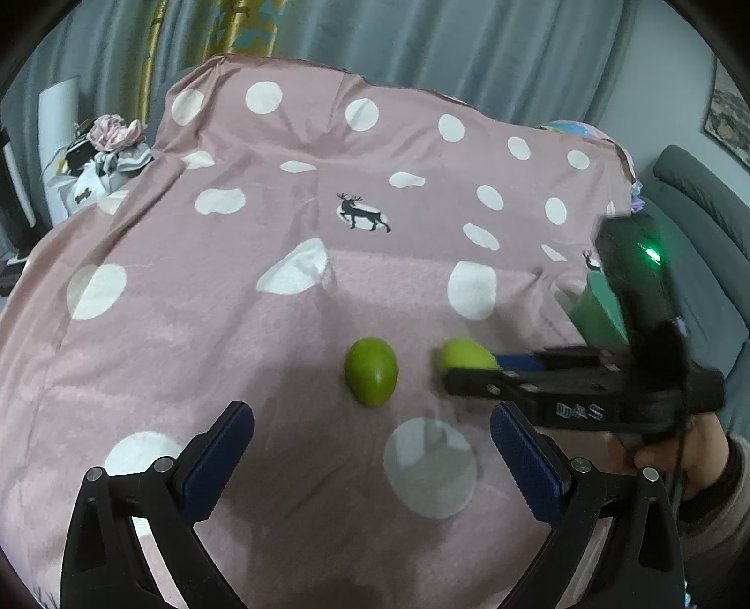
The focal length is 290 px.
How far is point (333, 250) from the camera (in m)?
0.247
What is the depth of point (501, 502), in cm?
15.3
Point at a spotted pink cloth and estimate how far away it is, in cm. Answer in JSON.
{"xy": [308, 210], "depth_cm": 32.4}
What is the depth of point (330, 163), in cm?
48.5
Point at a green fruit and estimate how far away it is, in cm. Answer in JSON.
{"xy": [371, 367], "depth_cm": 17.5}
